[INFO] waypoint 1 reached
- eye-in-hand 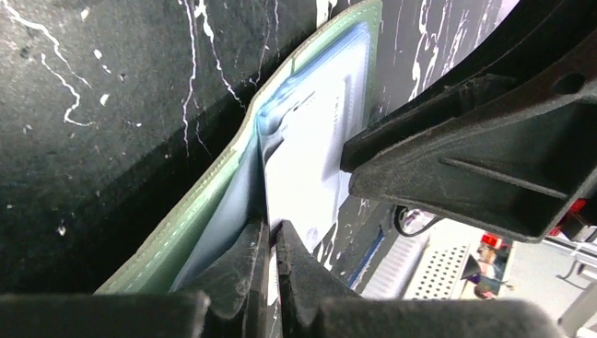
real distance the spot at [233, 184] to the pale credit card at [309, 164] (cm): 4.6
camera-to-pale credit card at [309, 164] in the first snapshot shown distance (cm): 15.4
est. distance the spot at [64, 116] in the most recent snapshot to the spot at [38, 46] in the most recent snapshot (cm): 1.4
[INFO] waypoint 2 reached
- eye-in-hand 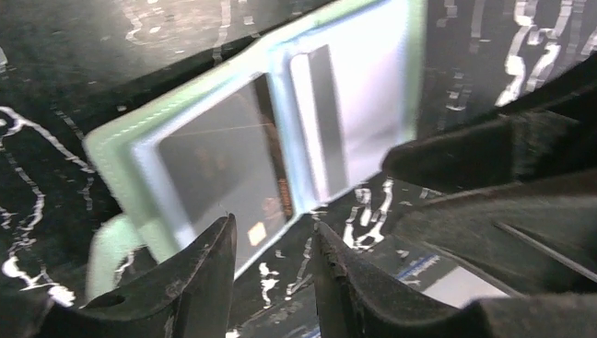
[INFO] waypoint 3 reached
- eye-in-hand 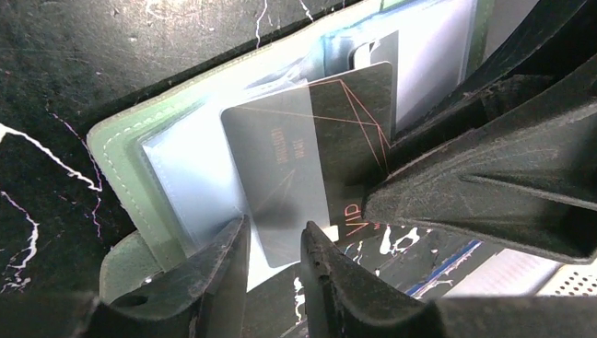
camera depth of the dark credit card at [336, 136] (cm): 14.1
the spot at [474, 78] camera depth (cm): 14.7
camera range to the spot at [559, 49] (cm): 13.4
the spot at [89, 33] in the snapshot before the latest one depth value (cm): 11.9
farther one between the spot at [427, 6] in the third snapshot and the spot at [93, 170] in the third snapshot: spot at [427, 6] in the third snapshot
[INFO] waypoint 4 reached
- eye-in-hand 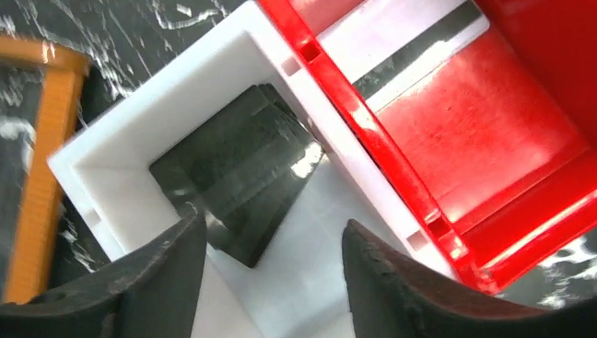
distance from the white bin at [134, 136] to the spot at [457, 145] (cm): 17.7
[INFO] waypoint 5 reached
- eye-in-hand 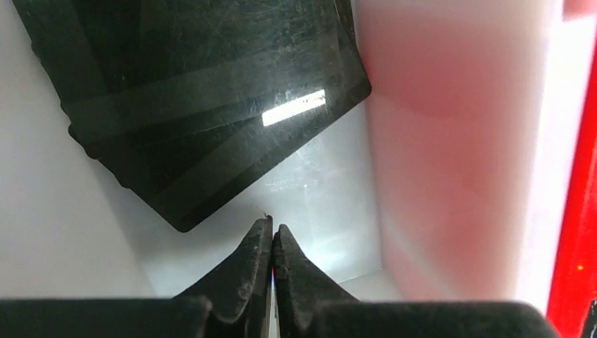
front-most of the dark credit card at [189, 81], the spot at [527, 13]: spot at [527, 13]
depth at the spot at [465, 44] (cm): 8.9
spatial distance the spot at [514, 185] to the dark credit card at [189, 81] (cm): 9.4
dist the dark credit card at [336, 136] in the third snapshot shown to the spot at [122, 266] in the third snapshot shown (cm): 8.3
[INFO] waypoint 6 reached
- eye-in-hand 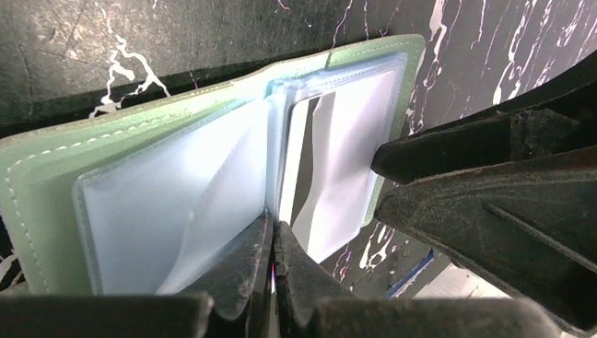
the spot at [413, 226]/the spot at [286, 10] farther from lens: spot at [413, 226]
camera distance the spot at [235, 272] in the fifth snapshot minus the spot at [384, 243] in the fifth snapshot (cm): -8.6
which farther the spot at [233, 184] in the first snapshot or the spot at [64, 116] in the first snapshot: spot at [233, 184] in the first snapshot
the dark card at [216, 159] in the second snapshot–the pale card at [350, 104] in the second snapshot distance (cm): 7.1
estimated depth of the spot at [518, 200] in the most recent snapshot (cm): 13.2
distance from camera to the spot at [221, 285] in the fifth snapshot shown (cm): 8.2
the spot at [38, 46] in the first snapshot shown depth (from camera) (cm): 6.6
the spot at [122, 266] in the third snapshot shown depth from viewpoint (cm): 12.3
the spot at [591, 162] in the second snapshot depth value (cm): 17.3
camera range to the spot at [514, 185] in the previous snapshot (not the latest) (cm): 8.6
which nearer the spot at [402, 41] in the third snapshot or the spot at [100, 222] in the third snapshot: spot at [100, 222] in the third snapshot
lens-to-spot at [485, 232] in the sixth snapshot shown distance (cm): 14.0
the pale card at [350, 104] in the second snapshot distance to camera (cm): 18.7
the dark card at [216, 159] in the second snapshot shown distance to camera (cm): 15.2
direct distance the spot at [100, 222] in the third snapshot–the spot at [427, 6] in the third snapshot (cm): 12.9
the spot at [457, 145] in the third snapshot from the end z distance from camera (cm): 23.4
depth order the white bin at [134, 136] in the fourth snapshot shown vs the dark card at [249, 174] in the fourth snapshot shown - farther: dark card
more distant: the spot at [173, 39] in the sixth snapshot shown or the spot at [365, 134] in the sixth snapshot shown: spot at [365, 134] in the sixth snapshot shown
